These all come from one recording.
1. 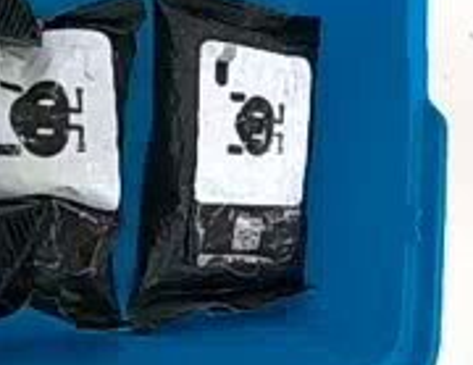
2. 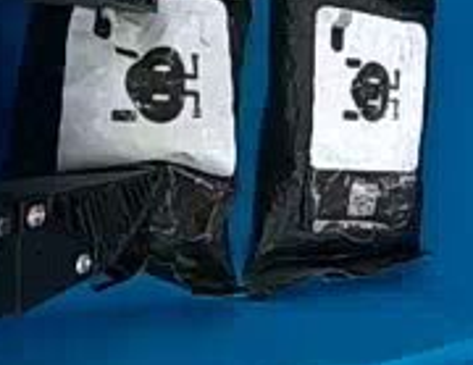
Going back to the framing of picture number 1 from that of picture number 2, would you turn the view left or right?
right

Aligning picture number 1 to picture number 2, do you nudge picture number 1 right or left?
right

